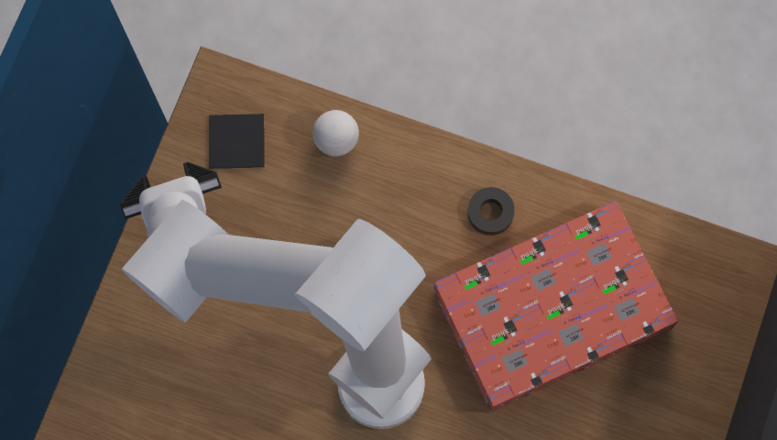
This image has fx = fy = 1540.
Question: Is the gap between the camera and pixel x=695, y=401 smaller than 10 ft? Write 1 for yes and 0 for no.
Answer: 1

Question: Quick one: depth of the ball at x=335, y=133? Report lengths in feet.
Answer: 7.2

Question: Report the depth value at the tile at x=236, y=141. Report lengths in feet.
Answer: 7.4

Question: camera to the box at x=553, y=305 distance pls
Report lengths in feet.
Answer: 7.0

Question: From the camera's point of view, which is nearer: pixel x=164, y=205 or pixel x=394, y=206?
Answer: pixel x=164, y=205

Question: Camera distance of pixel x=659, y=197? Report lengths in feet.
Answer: 10.0

